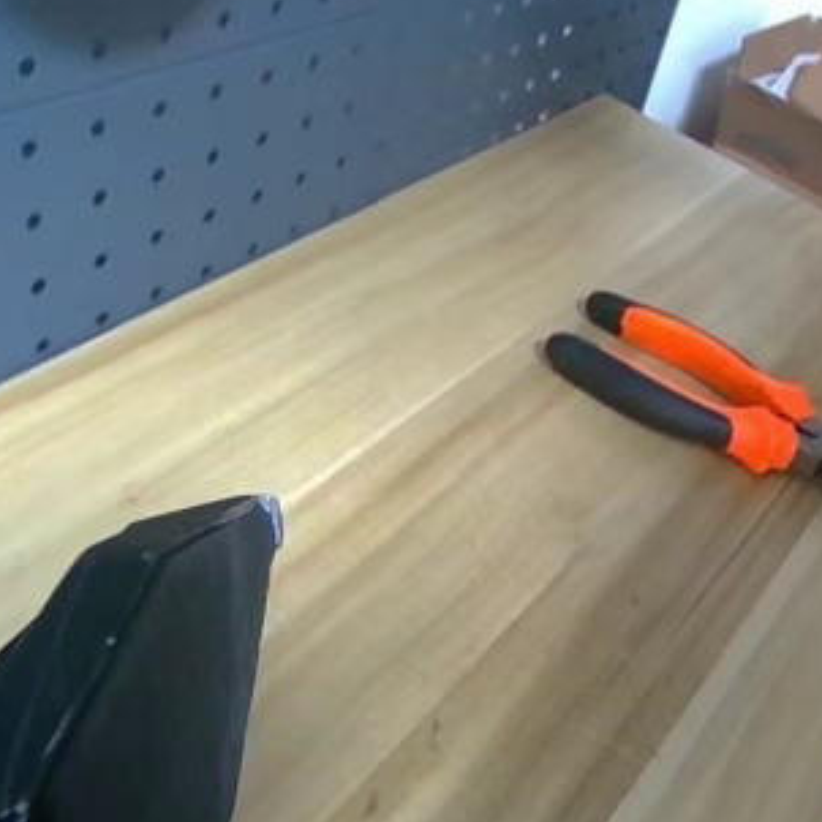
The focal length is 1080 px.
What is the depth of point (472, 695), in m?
0.312
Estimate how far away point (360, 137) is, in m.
0.455
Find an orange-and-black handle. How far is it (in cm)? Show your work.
Pixel: (755, 436)
Opposite edges: (542, 348), (795, 455)
Apparent size = √((795 − 542)² + (455 − 348)²) = 275 px
Real size ≈ 10.7 cm
Distance from the camera = focal length × real size ÷ apparent size = 1080 × 10.7 ÷ 275 = 42.0 cm
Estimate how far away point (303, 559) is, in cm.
33.1
